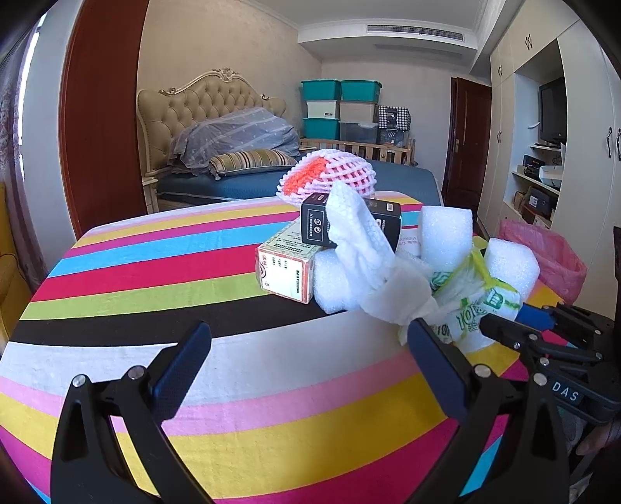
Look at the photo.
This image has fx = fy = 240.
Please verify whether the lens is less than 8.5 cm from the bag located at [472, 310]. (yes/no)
no

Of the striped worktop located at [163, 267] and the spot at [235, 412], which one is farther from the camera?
striped worktop located at [163, 267]

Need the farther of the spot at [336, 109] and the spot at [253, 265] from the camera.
spot at [336, 109]

